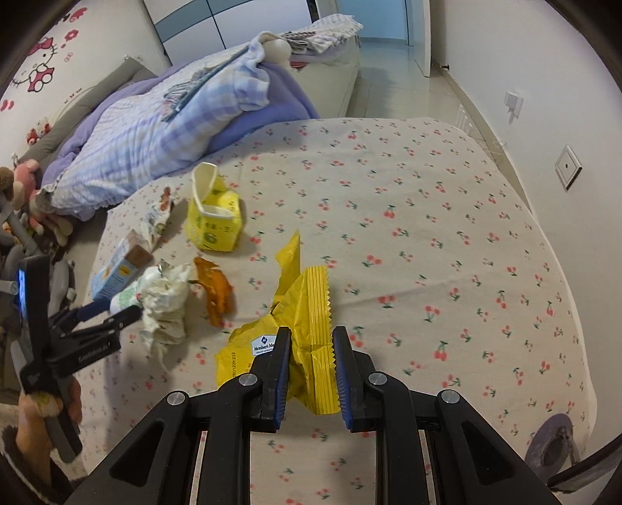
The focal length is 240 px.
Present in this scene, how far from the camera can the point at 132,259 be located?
262 millimetres

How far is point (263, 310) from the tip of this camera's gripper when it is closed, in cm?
10.5

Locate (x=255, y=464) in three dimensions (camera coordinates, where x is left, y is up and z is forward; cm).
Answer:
(5.1, -16.7, 15.6)

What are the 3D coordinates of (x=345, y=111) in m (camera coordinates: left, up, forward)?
(-0.149, 0.742, 0.908)

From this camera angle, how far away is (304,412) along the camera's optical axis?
17.6 centimetres

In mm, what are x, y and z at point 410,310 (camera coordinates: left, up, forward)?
(-87, -33, 201)

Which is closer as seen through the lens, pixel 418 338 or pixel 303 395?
pixel 303 395

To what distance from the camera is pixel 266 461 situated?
0.515 feet

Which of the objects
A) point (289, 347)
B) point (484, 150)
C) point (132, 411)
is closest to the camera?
point (289, 347)

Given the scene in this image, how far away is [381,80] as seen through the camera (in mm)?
1215

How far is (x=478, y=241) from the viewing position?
217 millimetres

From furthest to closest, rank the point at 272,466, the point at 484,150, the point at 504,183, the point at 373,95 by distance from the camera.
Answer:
the point at 373,95 > the point at 484,150 > the point at 504,183 > the point at 272,466

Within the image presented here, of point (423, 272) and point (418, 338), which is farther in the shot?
point (423, 272)

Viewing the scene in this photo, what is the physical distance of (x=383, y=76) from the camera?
1.261 metres

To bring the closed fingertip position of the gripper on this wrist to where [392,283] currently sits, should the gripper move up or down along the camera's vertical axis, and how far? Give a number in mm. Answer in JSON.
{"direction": "up", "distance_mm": 27}

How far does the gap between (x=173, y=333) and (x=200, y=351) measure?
0.109ft

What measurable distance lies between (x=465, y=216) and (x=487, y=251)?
5.1 centimetres

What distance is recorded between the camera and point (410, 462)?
41 millimetres

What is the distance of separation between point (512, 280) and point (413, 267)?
118 millimetres

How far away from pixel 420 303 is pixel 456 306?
0.036 meters

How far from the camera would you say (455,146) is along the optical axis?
0.291m

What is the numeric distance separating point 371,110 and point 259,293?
3.892ft

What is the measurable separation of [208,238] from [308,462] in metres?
0.239

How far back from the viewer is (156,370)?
211mm

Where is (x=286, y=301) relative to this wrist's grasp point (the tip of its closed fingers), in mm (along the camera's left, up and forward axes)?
(16, 20, 7)

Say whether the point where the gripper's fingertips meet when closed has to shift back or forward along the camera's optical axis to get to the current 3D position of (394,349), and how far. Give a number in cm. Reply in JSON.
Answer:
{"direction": "forward", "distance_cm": 5.9}

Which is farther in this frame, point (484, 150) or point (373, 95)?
point (373, 95)
